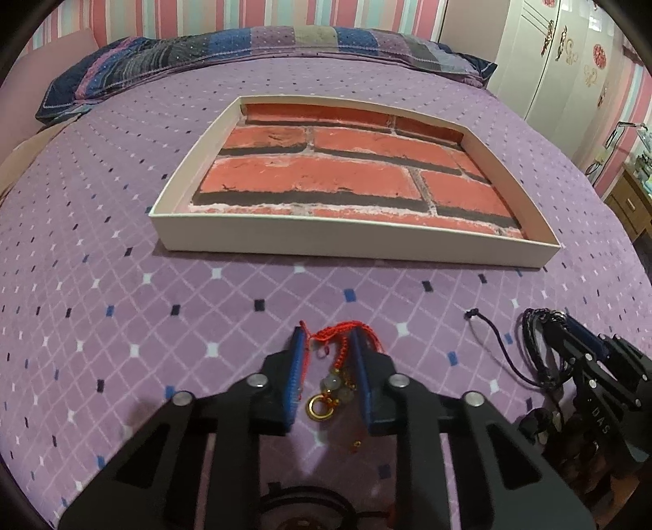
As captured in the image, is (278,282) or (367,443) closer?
(367,443)

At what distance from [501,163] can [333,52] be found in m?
0.829

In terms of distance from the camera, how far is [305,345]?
11.4cm

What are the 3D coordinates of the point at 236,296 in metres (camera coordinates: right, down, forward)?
(-0.052, 0.017, 0.138)

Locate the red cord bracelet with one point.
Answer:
(340, 338)

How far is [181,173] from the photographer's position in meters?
0.156

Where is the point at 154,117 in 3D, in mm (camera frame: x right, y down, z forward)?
(-308, -268, 310)

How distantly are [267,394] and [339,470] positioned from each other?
6.2cm

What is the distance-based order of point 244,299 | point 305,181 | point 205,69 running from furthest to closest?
point 205,69 → point 305,181 → point 244,299

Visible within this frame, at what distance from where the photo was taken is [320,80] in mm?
429

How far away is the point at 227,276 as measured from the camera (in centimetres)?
14.6

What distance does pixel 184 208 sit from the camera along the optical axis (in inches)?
6.59

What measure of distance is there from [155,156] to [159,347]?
238mm

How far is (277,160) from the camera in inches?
8.75

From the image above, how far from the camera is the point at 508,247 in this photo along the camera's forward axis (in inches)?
6.01

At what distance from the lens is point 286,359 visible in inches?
3.61

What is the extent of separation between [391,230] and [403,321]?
53 mm

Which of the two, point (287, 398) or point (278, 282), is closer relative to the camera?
point (287, 398)
